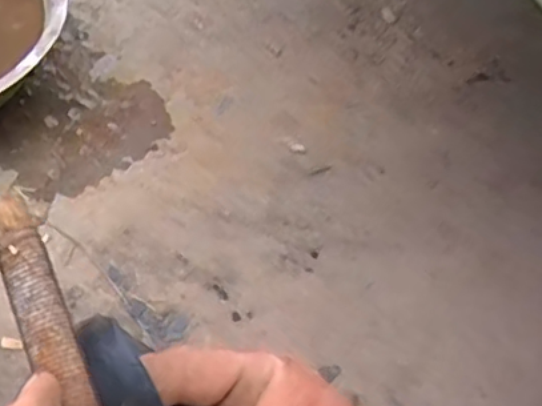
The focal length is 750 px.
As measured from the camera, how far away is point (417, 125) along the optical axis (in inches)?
38.60

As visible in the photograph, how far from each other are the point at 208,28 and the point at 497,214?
1.428 ft

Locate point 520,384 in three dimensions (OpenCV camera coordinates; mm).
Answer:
(252, 189, 804)

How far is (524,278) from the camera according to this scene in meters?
0.878

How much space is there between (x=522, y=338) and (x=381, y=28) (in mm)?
470

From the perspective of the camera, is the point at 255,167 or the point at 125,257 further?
the point at 255,167

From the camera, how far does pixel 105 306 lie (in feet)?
2.487

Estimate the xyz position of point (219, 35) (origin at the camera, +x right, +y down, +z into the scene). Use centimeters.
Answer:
(-7.3, -21.8, 102.4)

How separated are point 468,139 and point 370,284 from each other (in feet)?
0.794

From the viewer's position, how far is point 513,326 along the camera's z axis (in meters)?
0.841

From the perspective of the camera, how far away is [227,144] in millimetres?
920

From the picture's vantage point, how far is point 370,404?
0.754m

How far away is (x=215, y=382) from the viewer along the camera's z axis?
0.904ft

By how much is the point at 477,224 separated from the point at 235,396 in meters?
0.678

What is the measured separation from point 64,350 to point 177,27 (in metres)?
0.830

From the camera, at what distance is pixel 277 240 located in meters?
0.858

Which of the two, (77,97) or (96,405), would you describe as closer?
(96,405)

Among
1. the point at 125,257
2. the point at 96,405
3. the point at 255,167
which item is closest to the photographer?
the point at 96,405

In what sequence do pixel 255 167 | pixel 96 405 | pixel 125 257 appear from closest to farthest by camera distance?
1. pixel 96 405
2. pixel 125 257
3. pixel 255 167

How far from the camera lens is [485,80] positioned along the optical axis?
105.2 centimetres

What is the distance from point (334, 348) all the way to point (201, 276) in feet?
0.521

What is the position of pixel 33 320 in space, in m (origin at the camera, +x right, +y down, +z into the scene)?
(-0.082, 0.040, 0.248)
